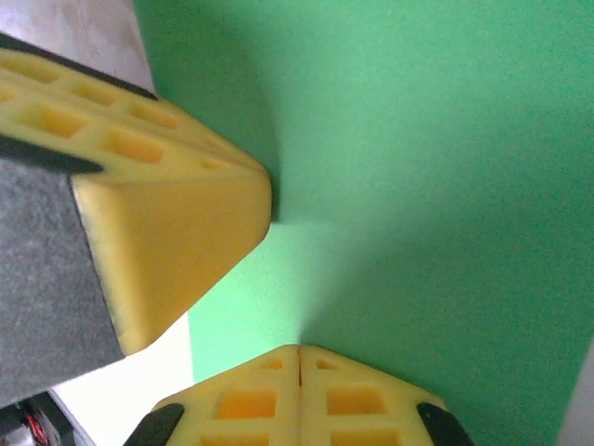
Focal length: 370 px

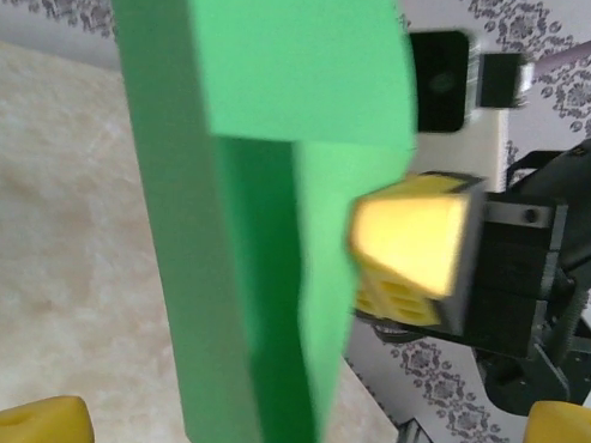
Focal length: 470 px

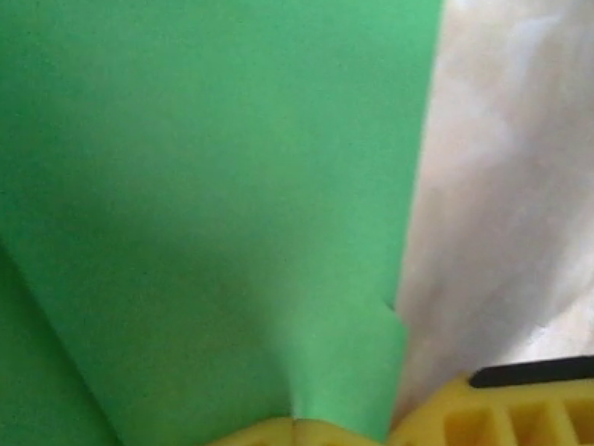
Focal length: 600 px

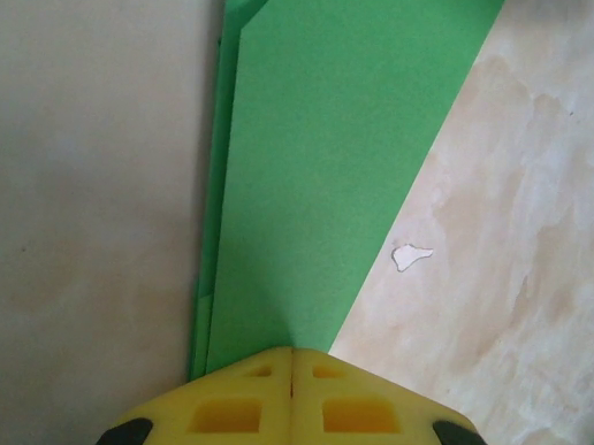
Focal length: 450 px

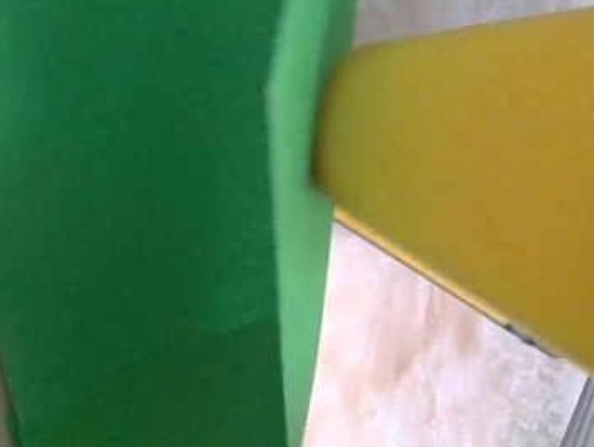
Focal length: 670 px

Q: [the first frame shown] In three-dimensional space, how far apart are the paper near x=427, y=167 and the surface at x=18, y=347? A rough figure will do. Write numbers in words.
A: Seven centimetres.
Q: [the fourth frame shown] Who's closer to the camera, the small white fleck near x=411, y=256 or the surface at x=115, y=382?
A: The surface at x=115, y=382.
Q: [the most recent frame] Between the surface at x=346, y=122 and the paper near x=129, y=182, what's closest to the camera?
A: The surface at x=346, y=122.
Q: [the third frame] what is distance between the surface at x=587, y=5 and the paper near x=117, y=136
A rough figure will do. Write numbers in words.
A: Twelve centimetres.
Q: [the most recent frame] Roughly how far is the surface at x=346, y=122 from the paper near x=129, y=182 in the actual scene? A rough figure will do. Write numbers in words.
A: Three centimetres.
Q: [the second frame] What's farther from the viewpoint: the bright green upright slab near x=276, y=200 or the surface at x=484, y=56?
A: The surface at x=484, y=56.
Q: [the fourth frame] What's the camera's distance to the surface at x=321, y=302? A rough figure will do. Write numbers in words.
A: Nine centimetres.
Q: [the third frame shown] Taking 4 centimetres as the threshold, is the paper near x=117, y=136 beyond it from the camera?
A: Yes.
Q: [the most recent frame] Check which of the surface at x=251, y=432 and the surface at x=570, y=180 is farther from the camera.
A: The surface at x=251, y=432.
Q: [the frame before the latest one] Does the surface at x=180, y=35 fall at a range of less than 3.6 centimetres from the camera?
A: No.
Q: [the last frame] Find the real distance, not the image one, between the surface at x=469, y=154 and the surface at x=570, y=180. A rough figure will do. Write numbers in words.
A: One centimetre.
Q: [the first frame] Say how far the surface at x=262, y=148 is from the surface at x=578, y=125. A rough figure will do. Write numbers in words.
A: Six centimetres.
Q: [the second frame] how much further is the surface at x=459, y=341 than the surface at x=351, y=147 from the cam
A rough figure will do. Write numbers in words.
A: Five centimetres.
